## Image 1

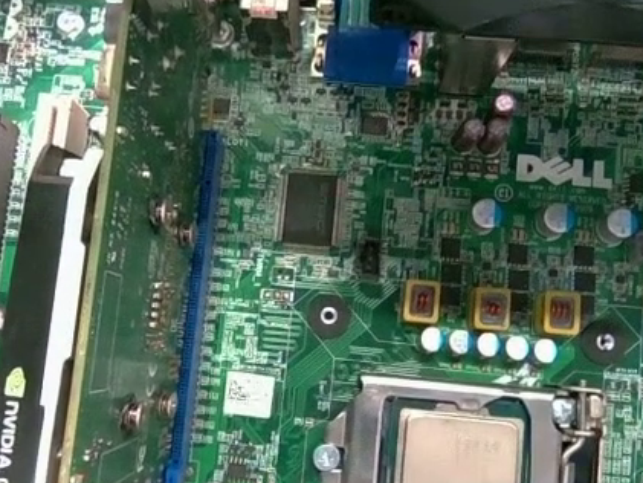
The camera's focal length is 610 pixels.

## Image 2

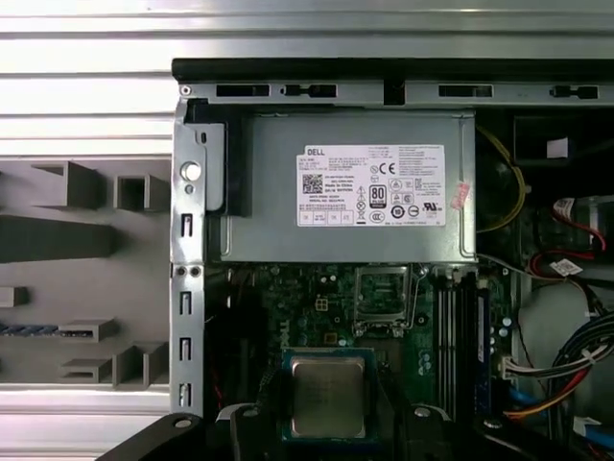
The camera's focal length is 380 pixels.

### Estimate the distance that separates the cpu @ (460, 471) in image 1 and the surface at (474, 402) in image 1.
1.8 centimetres

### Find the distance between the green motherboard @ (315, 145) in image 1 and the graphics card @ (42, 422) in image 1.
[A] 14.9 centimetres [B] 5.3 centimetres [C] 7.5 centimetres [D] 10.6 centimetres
[D]

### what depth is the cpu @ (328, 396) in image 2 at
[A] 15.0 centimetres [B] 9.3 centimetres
[A]

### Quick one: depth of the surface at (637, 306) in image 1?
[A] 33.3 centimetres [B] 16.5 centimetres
[B]

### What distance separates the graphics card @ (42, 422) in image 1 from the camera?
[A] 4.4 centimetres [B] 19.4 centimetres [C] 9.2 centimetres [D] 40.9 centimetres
[C]

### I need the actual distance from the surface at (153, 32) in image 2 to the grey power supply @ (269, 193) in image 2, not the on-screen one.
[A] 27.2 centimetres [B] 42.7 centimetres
[A]

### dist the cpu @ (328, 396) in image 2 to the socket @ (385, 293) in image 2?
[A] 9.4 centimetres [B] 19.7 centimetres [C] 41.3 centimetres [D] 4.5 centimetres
[B]

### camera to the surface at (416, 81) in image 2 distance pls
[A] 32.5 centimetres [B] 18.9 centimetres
[B]

